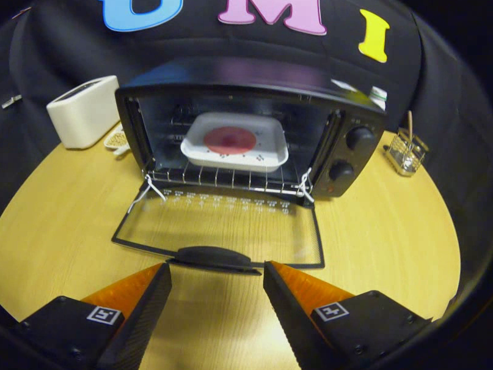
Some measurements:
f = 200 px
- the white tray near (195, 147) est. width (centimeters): 14.6
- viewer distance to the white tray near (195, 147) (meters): 0.265
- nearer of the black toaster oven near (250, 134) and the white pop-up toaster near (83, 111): black toaster oven
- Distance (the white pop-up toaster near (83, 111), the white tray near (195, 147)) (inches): 12.1
